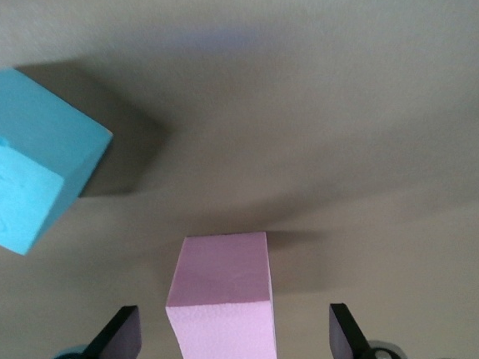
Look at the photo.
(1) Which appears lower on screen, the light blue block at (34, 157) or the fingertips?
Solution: The fingertips.
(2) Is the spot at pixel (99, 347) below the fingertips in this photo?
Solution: Yes.
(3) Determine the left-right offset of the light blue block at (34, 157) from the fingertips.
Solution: 88 millimeters to the left.
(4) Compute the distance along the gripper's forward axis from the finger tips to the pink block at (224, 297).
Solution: 15 millimeters.
